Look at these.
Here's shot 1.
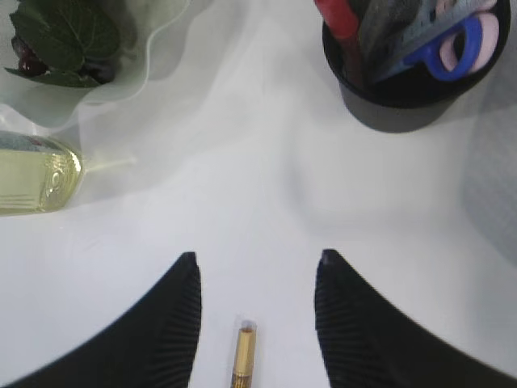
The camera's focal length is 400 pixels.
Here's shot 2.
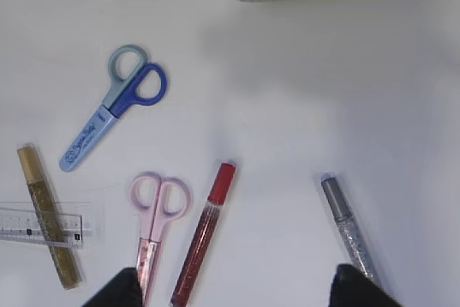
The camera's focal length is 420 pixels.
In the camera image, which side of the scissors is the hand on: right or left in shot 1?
Left
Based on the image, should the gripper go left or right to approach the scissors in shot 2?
Left
